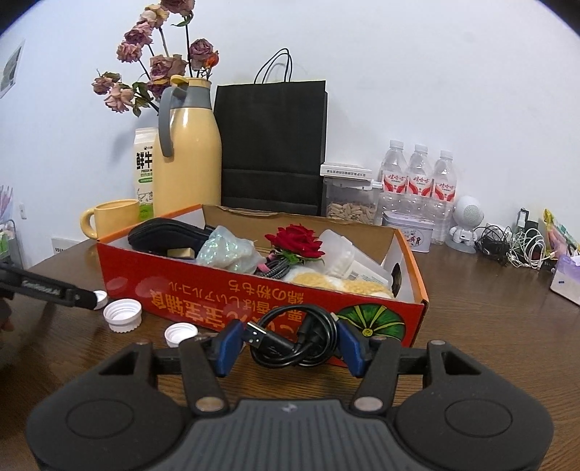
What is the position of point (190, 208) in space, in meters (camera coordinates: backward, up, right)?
(-0.413, 0.086, -0.163)

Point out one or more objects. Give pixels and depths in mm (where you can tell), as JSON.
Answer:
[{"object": "dark zip case", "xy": [163, 234], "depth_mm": 288}, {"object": "red cardboard box", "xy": [254, 290], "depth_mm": 198}, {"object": "tin", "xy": [410, 232]}, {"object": "coiled black USB cable", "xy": [294, 339]}, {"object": "black paper bag", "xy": [272, 145], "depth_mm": 524}]

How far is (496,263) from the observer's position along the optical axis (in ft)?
1.608

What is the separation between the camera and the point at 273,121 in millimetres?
506

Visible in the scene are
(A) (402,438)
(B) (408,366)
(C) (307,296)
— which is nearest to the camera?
(A) (402,438)

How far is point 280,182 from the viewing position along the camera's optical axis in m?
0.542

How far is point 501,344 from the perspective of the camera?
22.6 cm

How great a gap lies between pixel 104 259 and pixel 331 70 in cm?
62.4

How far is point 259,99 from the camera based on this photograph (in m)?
0.498

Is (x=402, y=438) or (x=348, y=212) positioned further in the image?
(x=348, y=212)

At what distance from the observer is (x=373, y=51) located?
48.9cm

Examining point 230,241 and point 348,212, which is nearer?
point 230,241

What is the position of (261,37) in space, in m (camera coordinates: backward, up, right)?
(-0.520, 0.588, -0.076)

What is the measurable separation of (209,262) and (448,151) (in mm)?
619

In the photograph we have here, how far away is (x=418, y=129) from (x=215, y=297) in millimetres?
607

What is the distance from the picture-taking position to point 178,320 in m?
0.240

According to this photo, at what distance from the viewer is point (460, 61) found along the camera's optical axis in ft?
1.445

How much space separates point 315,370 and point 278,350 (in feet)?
0.261
